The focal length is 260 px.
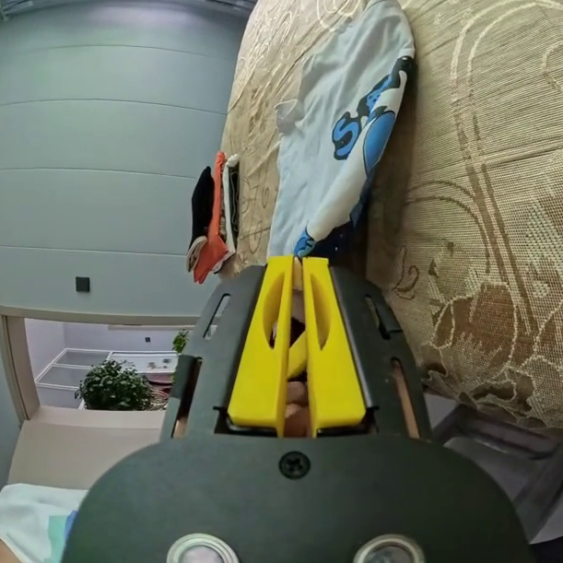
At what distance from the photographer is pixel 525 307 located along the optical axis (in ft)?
0.57

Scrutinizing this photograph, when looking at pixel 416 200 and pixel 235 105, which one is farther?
pixel 235 105

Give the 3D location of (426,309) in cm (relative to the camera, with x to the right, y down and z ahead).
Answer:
(17.6, 3.5, 28.3)

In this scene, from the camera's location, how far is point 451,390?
0.26 m

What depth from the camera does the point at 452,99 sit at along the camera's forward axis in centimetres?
23.3

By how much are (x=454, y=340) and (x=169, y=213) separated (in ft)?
7.97

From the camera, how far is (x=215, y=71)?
2164 mm

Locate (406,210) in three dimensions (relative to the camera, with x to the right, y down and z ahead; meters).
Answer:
(0.166, -0.094, 0.310)

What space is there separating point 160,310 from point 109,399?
1825mm

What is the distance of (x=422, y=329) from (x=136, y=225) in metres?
2.43

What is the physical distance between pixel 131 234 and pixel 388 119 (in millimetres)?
2372

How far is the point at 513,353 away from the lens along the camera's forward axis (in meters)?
0.18

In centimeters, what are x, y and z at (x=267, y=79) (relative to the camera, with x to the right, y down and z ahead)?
(-7.0, -78.9, 83.3)

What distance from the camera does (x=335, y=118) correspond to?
438 mm

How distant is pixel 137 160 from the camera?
2.04 m

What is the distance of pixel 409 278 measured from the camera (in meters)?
0.31

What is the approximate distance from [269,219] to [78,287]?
7.226 ft

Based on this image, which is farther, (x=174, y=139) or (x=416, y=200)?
(x=174, y=139)

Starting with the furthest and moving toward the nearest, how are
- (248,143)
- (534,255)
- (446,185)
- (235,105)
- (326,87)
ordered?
(235,105) → (248,143) → (326,87) → (446,185) → (534,255)

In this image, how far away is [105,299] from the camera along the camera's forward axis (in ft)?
6.80

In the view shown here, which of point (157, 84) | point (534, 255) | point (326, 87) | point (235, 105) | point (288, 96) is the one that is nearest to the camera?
point (534, 255)

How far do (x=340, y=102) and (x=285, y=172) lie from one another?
232 mm

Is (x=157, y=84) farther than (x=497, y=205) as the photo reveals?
Yes
